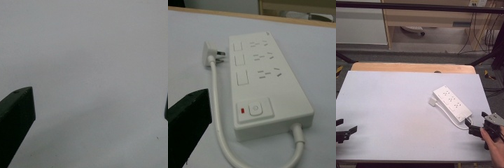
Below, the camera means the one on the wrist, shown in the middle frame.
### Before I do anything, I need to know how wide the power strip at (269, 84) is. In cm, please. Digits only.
8.3

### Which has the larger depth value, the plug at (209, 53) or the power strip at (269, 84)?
plug

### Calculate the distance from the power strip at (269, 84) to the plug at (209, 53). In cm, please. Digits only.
12.2

